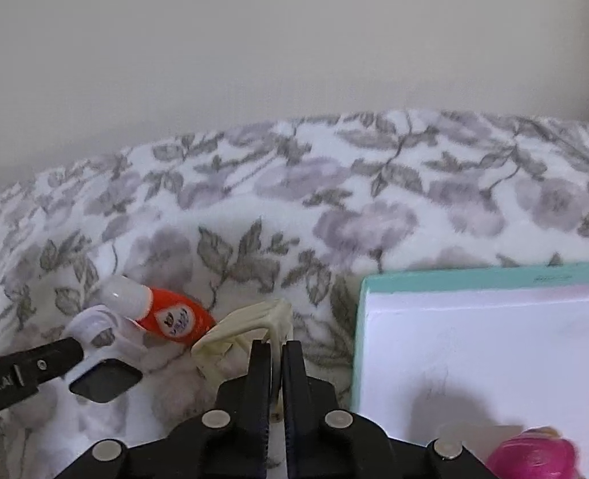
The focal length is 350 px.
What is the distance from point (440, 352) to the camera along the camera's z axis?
170mm

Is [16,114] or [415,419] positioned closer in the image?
[415,419]

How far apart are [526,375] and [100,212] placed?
0.388m

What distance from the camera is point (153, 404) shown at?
0.185 meters

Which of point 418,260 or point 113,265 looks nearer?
point 418,260

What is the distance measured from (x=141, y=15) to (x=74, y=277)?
281 millimetres

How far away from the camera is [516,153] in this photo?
0.258 m

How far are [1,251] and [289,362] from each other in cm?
45.0

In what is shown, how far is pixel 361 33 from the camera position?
293 mm

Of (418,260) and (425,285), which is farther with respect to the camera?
(418,260)

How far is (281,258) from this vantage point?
237 mm

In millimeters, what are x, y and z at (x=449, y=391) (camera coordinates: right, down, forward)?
(80, 76, 155)

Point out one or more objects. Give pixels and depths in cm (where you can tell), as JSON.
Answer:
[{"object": "teal box", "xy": [363, 312], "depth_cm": 16.6}, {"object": "pink toy", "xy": [534, 467]}, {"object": "orange bottle", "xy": [174, 318], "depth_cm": 18.2}, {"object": "cream hair clip", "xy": [242, 332], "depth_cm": 12.7}]

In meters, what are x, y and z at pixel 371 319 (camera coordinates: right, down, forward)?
(0.044, 0.044, 0.191)

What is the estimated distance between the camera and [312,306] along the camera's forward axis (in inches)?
8.20

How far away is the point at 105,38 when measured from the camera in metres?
0.320

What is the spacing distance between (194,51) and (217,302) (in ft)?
0.882

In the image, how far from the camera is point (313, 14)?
0.288 m
